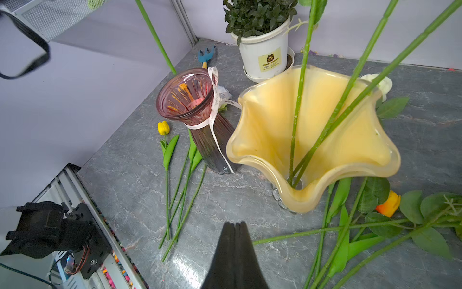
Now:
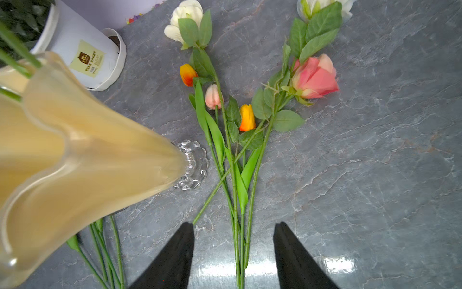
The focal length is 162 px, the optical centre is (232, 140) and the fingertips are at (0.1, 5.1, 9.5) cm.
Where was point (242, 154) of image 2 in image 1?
[361, 229]
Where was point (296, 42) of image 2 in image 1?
out of view
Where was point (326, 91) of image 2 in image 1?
out of view
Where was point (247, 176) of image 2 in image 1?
[354, 250]
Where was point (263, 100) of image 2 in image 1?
[417, 204]
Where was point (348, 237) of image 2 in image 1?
out of view
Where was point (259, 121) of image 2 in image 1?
[400, 217]
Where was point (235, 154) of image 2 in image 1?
[353, 222]
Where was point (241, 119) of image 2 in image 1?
[385, 201]
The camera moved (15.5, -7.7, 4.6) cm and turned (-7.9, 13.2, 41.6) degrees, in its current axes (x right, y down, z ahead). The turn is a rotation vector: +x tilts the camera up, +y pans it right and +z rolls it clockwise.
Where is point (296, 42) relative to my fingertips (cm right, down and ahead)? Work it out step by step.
In image 1: out of view, so can't triangulate
Depth ≈ 23.9 cm
Right of the camera ≈ 9.4 cm
Down from the camera ≈ -13.5 cm
From the fingertips = (right, down, depth) - fingertips = (9.4, -13.5, 23.9) - (0.1, 5.1, 9.5) = (9.3, -18.6, 14.4) cm
Between the fingers? no
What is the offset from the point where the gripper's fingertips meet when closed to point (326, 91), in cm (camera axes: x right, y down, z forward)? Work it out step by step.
In image 1: out of view, so can't triangulate
Depth ≈ 22.6 cm
Right of the camera ≈ 13.1 cm
Down from the camera ≈ -6.3 cm
From the fingertips = (right, down, depth) - fingertips = (13.1, -6.3, 22.6) - (0.1, 5.1, 9.5) = (13.0, -11.4, 13.1) cm
Between the fingers? no
